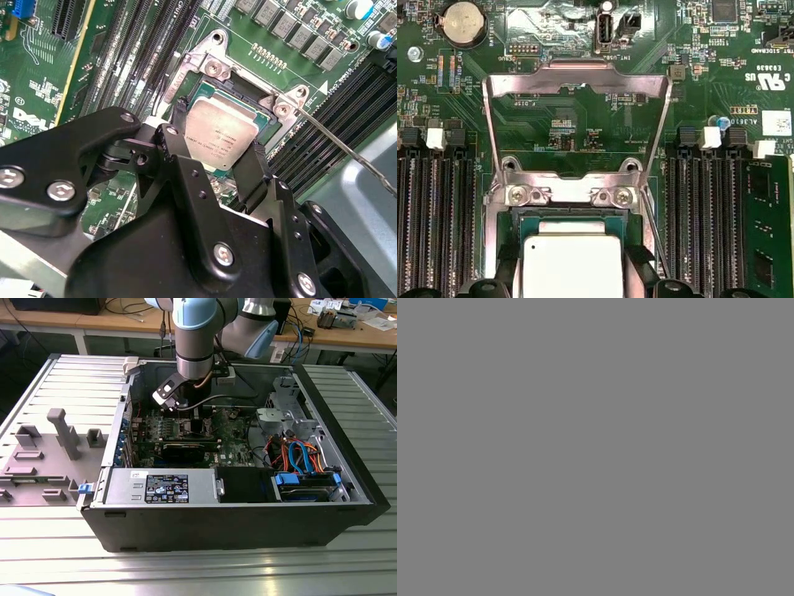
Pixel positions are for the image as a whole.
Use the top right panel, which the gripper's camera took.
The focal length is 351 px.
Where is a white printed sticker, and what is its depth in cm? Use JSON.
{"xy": [776, 124], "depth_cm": 15.9}
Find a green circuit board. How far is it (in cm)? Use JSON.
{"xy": [573, 114], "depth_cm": 16.3}
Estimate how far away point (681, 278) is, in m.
0.153
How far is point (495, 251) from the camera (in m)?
0.157
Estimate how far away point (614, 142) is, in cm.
16.1
